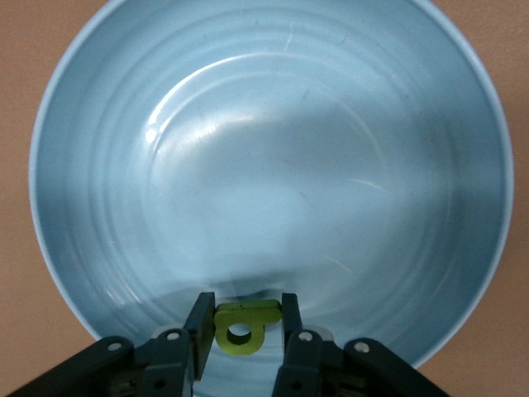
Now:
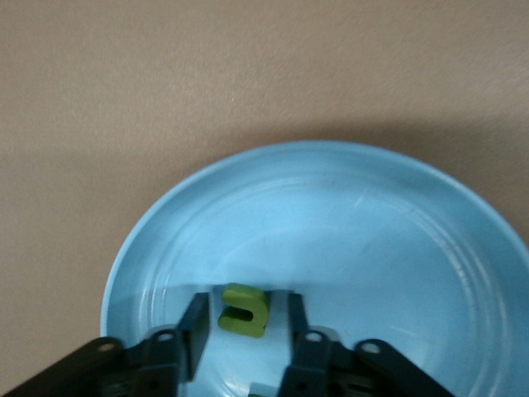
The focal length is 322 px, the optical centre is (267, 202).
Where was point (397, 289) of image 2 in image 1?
[348, 135]
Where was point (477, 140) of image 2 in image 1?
out of view
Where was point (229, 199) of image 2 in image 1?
[150, 62]
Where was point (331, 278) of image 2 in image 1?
[277, 136]
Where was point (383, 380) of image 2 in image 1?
on the gripper
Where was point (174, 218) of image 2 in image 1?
[93, 90]
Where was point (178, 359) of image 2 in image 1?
on the gripper
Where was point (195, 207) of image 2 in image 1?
[114, 75]
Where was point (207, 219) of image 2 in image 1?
[131, 91]
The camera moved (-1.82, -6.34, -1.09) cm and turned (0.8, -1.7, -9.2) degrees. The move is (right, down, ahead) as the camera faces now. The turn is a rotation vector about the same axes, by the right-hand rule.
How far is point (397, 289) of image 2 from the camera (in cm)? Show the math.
Match in image 1: (348, 135)
Lens distortion: small
Without the rotation = (348, 135) rotated by (-0.8, 1.7, 9.2) degrees = (367, 154)
Shift in y = 154 - 289 = -135 px
Pixels from centre = 154 - 202 = -48 px
Depth = (focal length · move down - pixels from centre · move ahead) / shift = (322 · (-6.34) - (-48) · (-1.09)) / (-135) = (-2041.48 - 52.32) / (-135) = -2093.8 / (-135) = 15.5 cm
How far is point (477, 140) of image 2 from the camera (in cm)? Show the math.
Match in image 1: out of view, so can't triangulate
Estimated depth ≈ 14.1 cm
